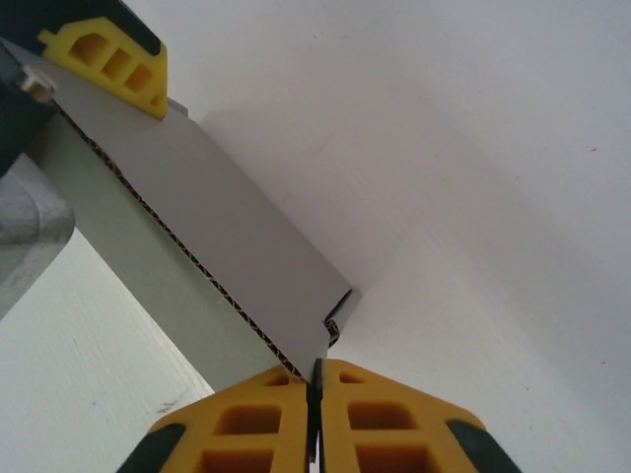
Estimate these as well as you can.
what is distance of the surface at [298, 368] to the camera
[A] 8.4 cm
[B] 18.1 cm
[A] 8.4 cm
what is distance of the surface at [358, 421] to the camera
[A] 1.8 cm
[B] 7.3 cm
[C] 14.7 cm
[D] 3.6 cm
[B] 7.3 cm
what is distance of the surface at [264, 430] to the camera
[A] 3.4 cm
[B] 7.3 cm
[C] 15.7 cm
[B] 7.3 cm
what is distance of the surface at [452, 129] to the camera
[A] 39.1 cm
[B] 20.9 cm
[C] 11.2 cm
[B] 20.9 cm
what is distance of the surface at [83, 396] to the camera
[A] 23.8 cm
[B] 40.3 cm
[A] 23.8 cm
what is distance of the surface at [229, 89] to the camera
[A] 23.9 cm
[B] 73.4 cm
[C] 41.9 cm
[A] 23.9 cm
